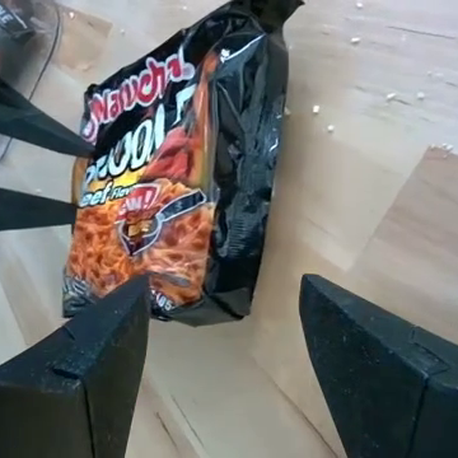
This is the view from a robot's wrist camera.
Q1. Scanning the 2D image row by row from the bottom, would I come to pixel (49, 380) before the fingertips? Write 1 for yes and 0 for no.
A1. 1.

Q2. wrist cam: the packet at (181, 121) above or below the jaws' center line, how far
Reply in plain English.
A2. Target offset 1.6 in up.

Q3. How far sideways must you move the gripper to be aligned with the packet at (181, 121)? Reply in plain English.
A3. Something like 0.6 in to the left.

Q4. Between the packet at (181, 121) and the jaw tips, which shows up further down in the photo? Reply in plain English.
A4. In the photo, the jaw tips appear further down.

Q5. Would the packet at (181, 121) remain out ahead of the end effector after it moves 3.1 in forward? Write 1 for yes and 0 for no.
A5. 0

